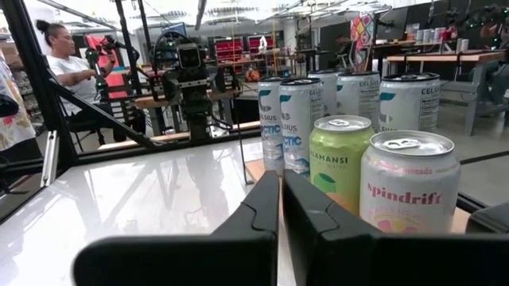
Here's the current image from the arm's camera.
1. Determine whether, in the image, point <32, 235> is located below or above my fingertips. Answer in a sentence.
Point <32, 235> appears below the fingertips in the image.
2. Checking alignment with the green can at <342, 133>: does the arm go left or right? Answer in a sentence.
The lateral correction needed for the green can at <342, 133> is to the right.
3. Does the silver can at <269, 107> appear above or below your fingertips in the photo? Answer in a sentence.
The silver can at <269, 107> appears above the fingertips in the photo.
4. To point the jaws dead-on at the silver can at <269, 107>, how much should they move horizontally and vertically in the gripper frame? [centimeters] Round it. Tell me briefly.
Go 1 cm right and 3 cm down.
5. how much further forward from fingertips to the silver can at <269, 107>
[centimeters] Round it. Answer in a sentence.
Only counting the approach direction, the silver can at <269, 107> is forward of the fingertip plane by 29 cm.
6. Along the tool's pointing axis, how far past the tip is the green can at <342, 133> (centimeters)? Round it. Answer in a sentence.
The forward offset of the green can at <342, 133> from the gripper's fingertips along the tool axis is 13 cm.
